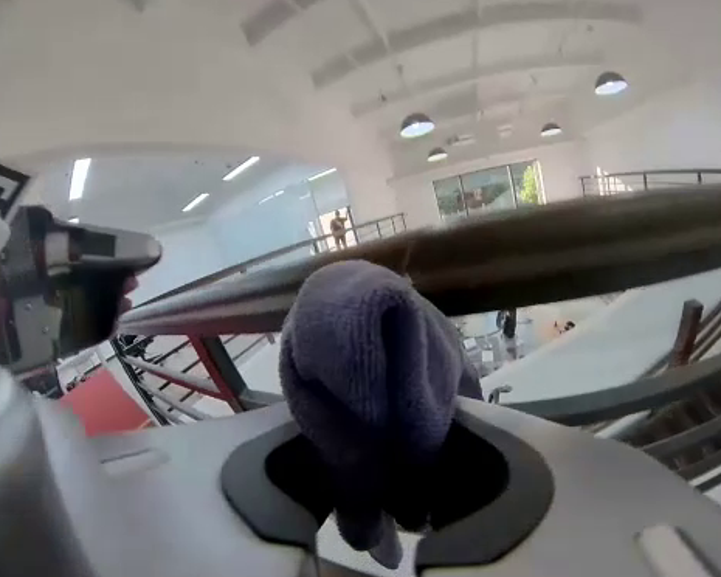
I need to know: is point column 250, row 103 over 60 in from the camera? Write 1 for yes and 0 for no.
1
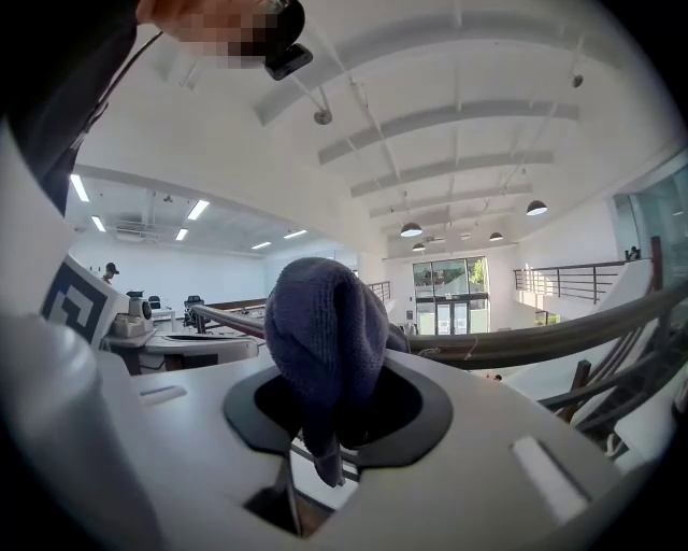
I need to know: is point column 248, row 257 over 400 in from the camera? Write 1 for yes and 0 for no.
0
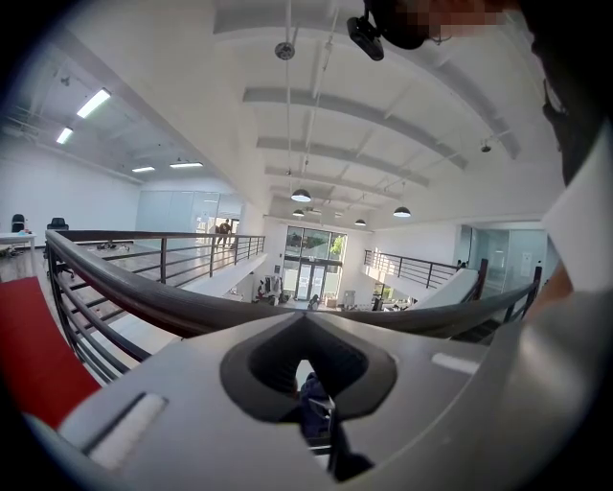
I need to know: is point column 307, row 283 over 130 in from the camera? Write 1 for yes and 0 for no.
1
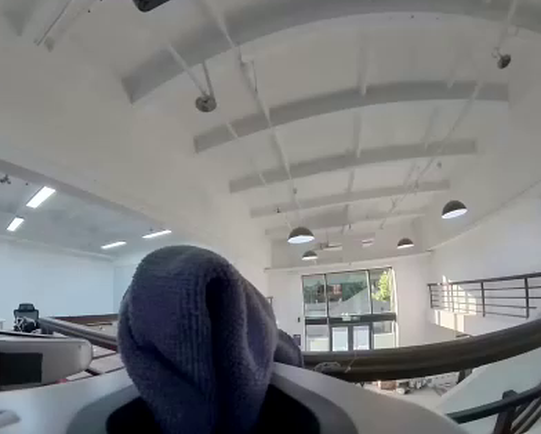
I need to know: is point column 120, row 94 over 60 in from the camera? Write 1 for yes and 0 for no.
1
